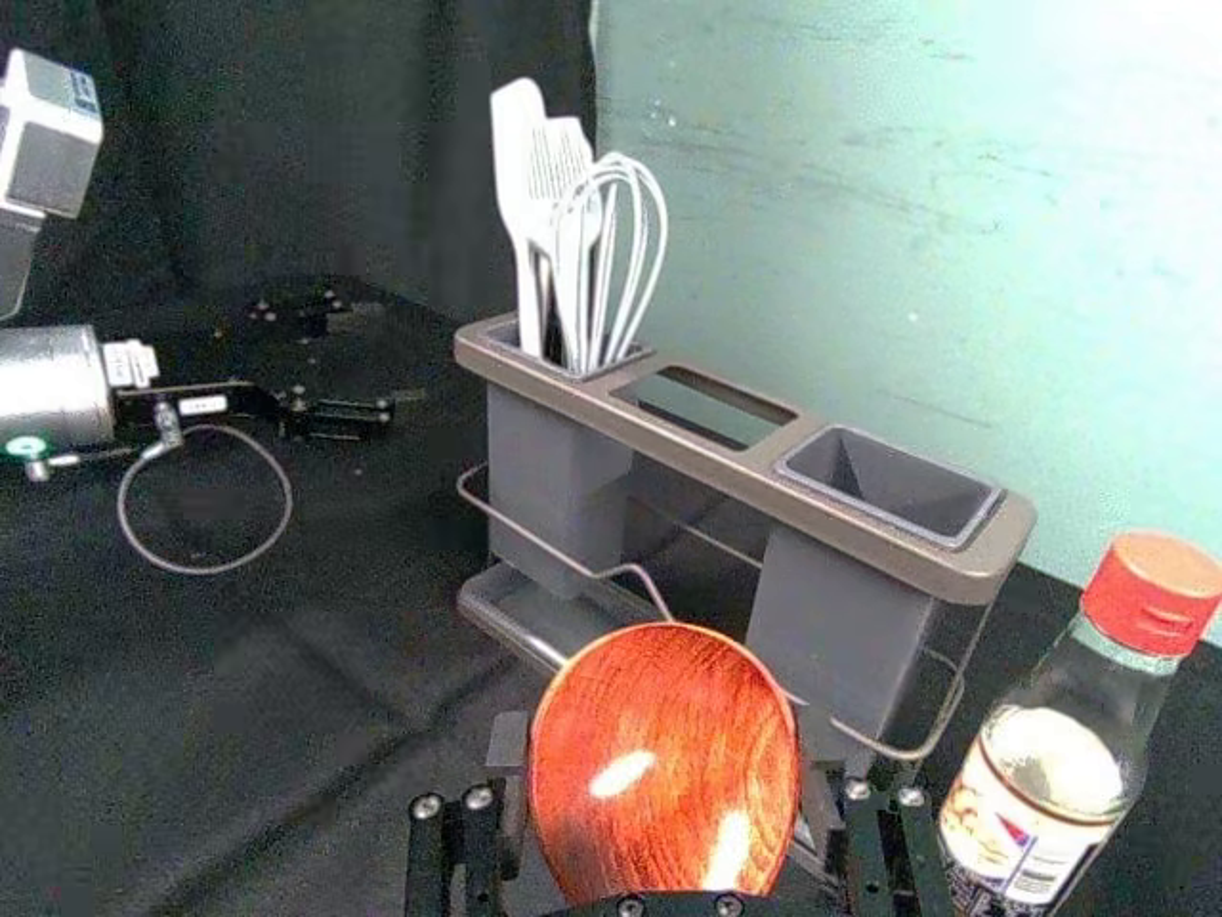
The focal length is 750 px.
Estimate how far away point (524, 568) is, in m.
0.378
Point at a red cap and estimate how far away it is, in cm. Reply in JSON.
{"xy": [1152, 597], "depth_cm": 19.9}
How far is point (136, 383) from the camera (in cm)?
35.8
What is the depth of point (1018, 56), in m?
0.628
